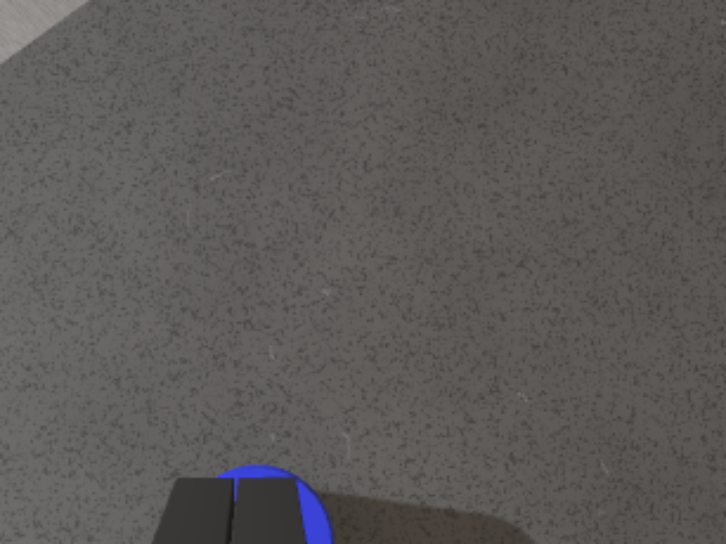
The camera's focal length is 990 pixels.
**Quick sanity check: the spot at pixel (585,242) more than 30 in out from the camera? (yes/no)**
no

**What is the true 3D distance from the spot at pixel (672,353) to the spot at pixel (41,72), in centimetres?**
28.2

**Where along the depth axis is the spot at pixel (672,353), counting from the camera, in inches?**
16.3

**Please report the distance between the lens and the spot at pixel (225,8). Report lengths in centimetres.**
42.5

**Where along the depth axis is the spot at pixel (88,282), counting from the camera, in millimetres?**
380

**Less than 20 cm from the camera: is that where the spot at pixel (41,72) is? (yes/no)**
no

